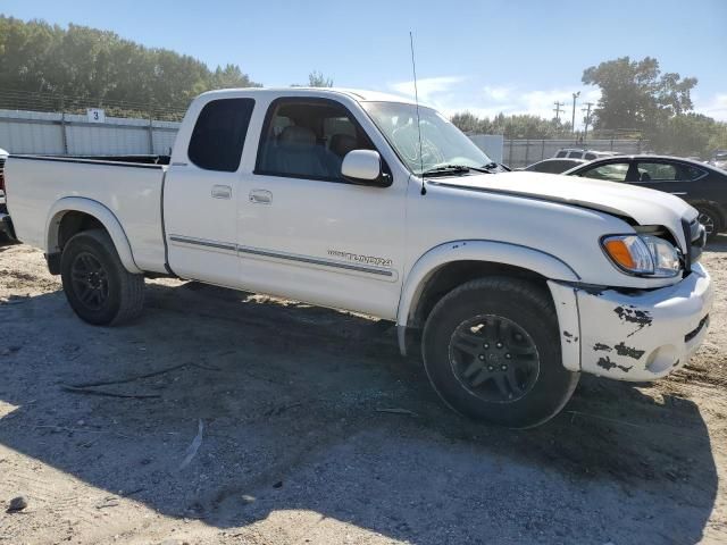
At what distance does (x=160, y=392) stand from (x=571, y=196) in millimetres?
2937

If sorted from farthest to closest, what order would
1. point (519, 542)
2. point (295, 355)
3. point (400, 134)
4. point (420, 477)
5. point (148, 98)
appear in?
1. point (148, 98)
2. point (295, 355)
3. point (400, 134)
4. point (420, 477)
5. point (519, 542)

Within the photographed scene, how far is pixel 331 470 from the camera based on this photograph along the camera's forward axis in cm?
329

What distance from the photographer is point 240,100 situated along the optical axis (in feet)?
15.3

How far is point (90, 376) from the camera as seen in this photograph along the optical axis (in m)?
4.45

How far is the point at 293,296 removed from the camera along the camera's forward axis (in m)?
4.40

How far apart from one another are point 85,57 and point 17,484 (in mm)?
76527

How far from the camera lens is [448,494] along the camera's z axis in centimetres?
310

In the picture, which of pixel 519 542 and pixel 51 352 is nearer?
pixel 519 542

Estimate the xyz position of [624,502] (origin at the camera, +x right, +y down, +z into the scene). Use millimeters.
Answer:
(1289, 1137, 3057)

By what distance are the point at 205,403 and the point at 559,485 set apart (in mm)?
2241

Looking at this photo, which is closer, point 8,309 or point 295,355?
point 295,355

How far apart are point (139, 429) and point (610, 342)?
2.73m

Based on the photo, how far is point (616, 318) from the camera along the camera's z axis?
10.4 ft

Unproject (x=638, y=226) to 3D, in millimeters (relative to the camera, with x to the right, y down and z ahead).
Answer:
(1496, -250, 3357)

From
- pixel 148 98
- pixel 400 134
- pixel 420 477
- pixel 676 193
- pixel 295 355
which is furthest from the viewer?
pixel 148 98

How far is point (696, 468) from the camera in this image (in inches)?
134

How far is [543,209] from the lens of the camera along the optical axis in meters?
3.38

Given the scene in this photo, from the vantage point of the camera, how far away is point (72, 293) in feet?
18.5

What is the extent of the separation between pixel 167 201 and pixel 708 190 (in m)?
9.46

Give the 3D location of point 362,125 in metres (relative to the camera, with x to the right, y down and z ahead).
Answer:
(0.00, -0.97, 4.08)

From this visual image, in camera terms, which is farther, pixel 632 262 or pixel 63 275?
pixel 63 275

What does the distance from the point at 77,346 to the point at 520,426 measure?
356 cm
